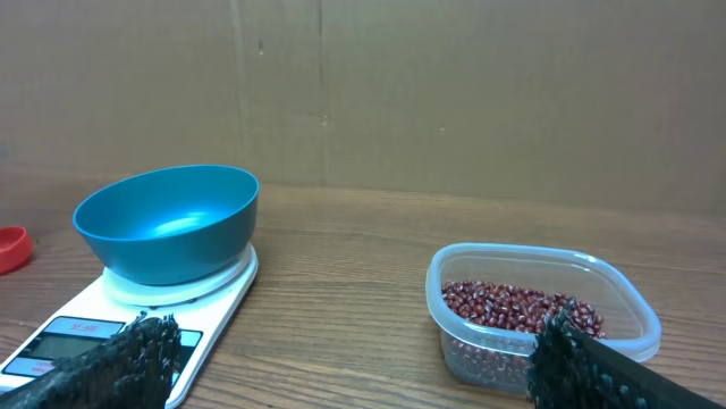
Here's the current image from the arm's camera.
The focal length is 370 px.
Only counting the approach direction, the bowl at (165, 225) is forward of the fingertip plane by 300 mm.
Only counting the approach direction, the scale at (102, 310) is forward of the fingertip plane by 187 mm.
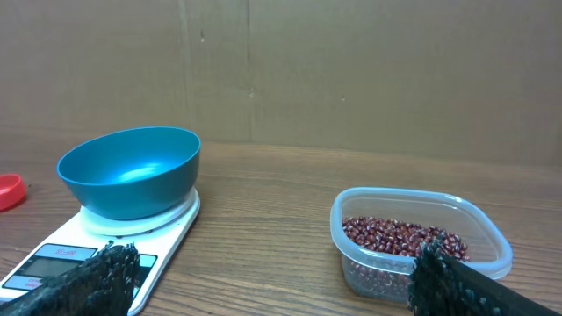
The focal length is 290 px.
Only counting the approach direction, the scale at (156, 232) is forward of the fingertip plane by 199 mm.
Only counting the approach direction, the bowl at (127, 172) is forward of the fingertip plane by 302 mm.
